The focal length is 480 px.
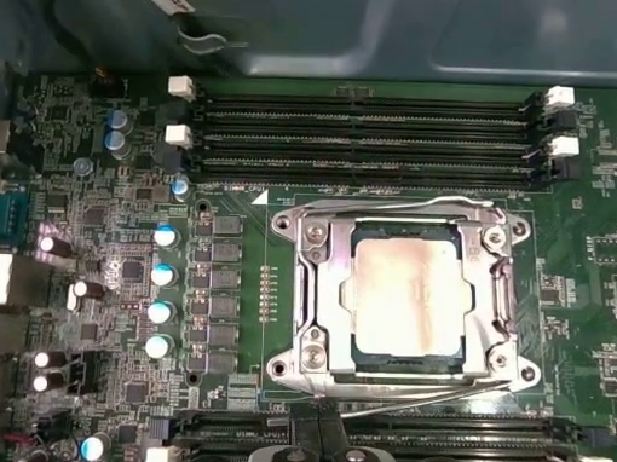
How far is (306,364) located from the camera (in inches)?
6.87

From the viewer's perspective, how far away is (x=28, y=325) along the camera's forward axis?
17.6 cm

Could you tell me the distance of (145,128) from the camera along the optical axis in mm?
195

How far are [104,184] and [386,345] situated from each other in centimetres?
12.6

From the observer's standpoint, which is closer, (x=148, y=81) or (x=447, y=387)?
(x=447, y=387)

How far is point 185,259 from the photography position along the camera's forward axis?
185 millimetres

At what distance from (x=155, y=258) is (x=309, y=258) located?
0.196 feet

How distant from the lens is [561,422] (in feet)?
0.57

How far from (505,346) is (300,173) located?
10.1 centimetres

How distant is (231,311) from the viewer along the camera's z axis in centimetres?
17.6

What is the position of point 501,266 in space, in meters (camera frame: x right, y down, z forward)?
(0.073, 0.014, 0.185)

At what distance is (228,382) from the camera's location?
177 mm

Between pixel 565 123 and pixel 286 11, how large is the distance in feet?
0.37

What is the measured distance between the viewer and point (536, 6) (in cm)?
16.2

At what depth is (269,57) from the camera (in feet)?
0.65

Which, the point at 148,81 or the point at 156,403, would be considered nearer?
the point at 156,403

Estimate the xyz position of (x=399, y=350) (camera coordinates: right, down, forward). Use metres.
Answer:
(0.033, 0.043, 0.175)

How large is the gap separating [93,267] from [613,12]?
206 millimetres

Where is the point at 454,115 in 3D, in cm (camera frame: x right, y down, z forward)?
(6.0, -4.7, 20.0)

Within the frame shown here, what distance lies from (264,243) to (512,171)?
4.08 inches

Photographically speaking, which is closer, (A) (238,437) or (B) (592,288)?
(A) (238,437)
